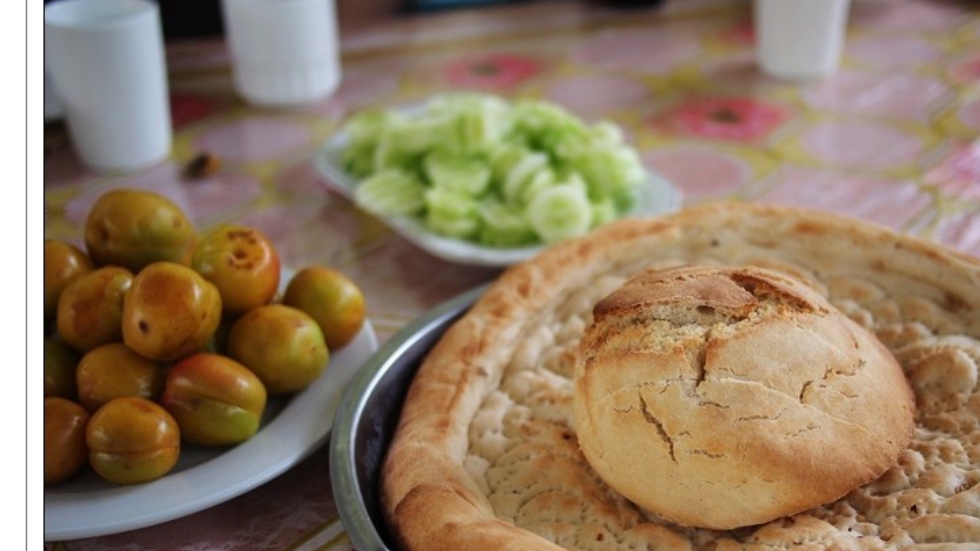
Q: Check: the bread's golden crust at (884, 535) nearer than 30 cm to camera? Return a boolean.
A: False
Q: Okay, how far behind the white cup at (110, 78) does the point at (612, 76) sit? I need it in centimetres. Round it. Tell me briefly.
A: About 20 cm.
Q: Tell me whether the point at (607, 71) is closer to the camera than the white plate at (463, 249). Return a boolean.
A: False
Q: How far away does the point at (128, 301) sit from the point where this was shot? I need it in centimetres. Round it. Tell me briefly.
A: Around 73 cm.
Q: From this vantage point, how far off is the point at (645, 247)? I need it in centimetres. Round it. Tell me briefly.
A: Close to 81 cm.
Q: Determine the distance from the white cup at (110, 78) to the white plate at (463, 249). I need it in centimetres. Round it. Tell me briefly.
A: Best guess: 26 cm.
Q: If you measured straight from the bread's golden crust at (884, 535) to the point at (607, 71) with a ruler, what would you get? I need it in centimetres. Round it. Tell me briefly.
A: ~61 cm
